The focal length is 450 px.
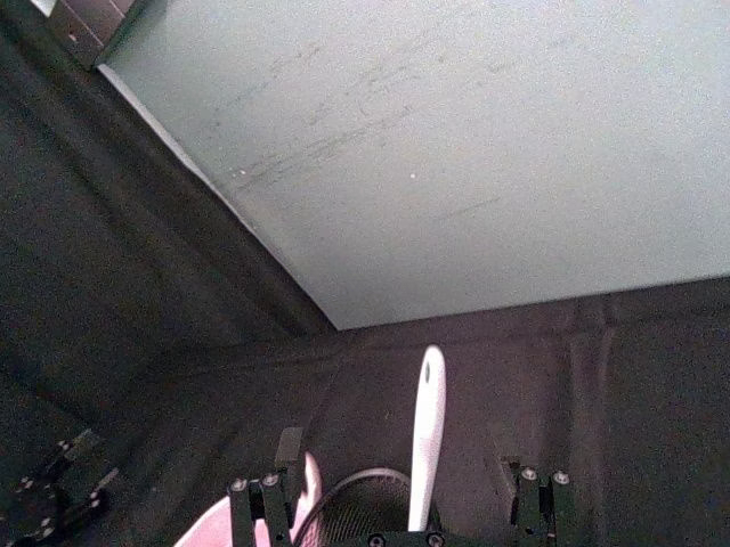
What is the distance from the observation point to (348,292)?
1.02 metres

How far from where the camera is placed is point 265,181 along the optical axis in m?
0.88

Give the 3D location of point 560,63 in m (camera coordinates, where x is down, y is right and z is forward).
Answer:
(-0.260, 0.241, 0.547)

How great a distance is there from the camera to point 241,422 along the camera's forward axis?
1.823 ft

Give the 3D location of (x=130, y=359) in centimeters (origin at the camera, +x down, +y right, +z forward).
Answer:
(17.5, -47.9, 91.5)

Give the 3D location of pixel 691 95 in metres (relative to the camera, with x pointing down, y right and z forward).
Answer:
(-0.210, 0.383, 0.521)

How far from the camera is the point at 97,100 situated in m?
0.81

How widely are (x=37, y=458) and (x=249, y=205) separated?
60.8cm

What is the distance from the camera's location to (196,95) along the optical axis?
2.598 feet

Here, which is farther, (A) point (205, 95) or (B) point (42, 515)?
(A) point (205, 95)

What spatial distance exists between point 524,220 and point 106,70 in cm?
79.0

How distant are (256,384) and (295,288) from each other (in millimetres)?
445

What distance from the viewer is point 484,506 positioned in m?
0.31

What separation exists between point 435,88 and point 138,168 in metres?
0.59

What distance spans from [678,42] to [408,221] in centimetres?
44.6

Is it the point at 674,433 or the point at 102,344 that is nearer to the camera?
the point at 674,433

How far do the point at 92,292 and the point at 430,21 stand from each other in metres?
0.76

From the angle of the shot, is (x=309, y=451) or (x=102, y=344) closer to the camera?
(x=309, y=451)

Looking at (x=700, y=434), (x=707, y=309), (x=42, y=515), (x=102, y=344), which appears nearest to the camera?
(x=700, y=434)

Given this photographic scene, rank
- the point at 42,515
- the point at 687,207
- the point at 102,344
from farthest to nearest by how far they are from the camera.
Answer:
the point at 102,344
the point at 687,207
the point at 42,515

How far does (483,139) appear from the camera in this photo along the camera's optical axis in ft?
2.14

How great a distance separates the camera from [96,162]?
2.745 feet

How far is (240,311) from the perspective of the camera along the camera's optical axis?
3.345 ft
